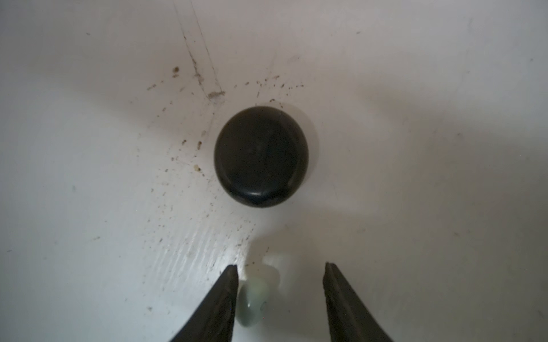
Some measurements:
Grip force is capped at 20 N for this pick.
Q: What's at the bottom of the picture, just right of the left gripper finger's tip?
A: A small pale greenish object, partly hidden
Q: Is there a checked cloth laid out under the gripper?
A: No, there's no checked cloth in view.
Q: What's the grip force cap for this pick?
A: 20 N
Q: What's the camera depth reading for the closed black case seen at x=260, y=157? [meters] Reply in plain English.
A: Its depth is about 0.092 m.
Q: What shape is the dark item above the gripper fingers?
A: Rounded, slightly oval
